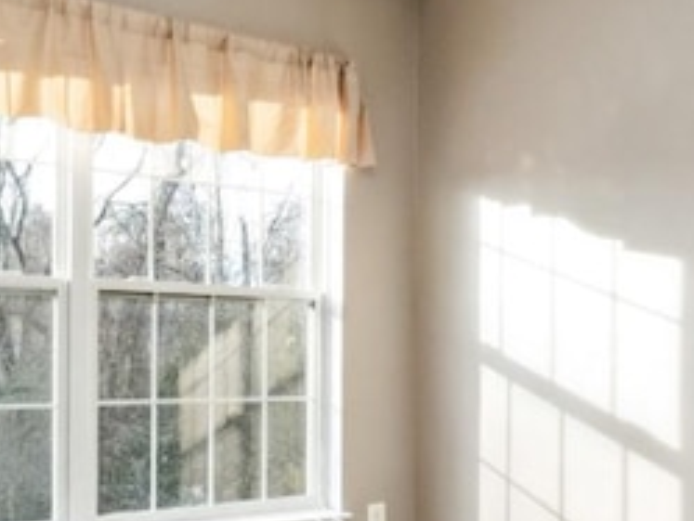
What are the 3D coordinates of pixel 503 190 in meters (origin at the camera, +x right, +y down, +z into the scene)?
(0.56, -0.24, 3.08)

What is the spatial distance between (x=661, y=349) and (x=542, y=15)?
4.12 ft

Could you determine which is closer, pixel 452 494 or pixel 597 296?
pixel 597 296

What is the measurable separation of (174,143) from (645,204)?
156 centimetres

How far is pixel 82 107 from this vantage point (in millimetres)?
2614

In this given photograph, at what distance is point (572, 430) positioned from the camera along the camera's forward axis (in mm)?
2730

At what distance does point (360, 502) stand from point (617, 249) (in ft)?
4.53

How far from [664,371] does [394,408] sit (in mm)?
1169

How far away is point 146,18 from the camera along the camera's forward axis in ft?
9.19

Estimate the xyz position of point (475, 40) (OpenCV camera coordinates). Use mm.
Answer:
(477, -822, 3266)

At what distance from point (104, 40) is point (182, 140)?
1.33ft

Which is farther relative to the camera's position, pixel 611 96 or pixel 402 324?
pixel 402 324

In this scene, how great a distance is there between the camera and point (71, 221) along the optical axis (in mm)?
2676

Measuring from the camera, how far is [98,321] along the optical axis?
8.88 ft

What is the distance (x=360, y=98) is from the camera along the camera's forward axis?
3.31 metres

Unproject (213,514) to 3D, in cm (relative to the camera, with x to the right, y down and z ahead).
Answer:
(-49, 93, 289)

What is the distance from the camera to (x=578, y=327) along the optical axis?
2753 millimetres

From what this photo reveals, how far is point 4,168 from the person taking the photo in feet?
8.56

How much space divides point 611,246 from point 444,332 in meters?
0.82

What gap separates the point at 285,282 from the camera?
3.20m
